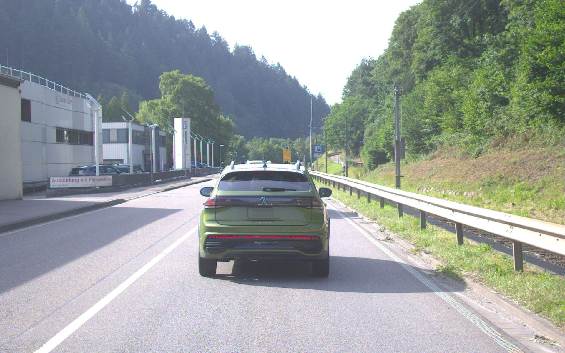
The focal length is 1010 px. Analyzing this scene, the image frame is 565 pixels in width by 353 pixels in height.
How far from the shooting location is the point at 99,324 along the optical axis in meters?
9.35

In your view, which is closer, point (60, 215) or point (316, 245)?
point (316, 245)

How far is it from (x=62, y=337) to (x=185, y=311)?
1.83 m

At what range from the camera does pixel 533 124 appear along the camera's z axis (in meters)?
58.2

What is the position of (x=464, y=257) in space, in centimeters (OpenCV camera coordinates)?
(264, 121, 1445)

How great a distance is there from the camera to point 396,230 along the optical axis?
21589mm

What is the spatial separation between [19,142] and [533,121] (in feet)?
107

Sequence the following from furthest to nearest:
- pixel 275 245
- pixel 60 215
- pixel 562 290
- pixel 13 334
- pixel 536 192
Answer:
pixel 536 192, pixel 60 215, pixel 275 245, pixel 562 290, pixel 13 334

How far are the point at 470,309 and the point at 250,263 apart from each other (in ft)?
9.71

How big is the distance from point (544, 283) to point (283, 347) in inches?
168

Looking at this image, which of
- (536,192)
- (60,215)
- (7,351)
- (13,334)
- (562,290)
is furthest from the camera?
(536,192)

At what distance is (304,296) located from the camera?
11.8 metres

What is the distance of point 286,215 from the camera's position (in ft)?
40.4

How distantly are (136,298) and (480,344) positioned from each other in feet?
13.8

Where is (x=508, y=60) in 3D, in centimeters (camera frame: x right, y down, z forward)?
(1479, -730, 6559)

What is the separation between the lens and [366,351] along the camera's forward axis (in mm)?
8182

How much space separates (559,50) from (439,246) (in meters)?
30.7

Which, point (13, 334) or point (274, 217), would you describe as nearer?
point (13, 334)

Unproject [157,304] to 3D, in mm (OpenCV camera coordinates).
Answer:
(-1307, 1397, 10736)

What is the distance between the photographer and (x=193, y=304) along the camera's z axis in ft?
35.7

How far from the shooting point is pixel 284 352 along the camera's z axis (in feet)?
26.8

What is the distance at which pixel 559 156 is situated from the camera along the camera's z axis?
47.0 m

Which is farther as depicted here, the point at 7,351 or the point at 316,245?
the point at 316,245
